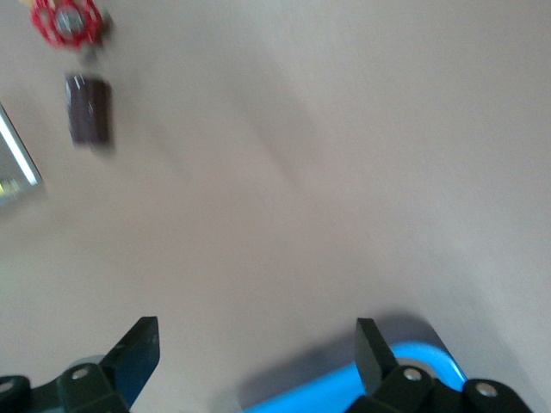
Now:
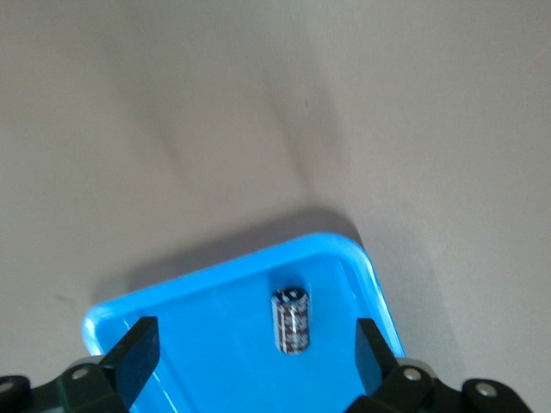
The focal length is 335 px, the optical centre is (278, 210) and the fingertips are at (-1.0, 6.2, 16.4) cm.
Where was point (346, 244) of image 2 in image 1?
[429, 351]
